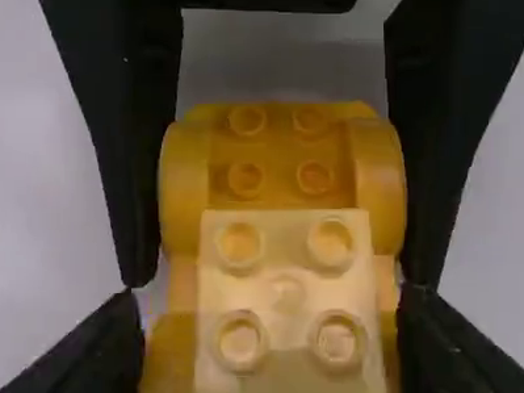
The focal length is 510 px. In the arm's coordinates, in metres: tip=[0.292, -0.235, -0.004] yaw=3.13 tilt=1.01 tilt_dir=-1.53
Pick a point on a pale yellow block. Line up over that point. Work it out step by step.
Pale yellow block: pixel (286, 262)
Spot straight below the gripper: (271, 316)
Error right in the image ≈ 0.003 m
Error up in the image ≈ 0.009 m
Image right, in the arm's axes = (cos(yaw), sin(yaw)) = (cos(3.13), sin(3.13)) = (-1.000, 0.012)
Image up, in the arm's axes = (-sin(yaw), cos(yaw)) = (-0.012, -1.000)
Move = error right · image right + error up · image up = 0.003 · (-1.000, 0.012) + 0.009 · (-0.012, -1.000) = (-0.003, -0.009) m
Goal = tip + move = (0.292, -0.235) + (-0.003, -0.009) = (0.289, -0.244) m
Distance to move = √((-0.003)² + (-0.009)²) = 0.009 m
Already lined up (within 0.02 m)? 0.009 < 0.02, so yes
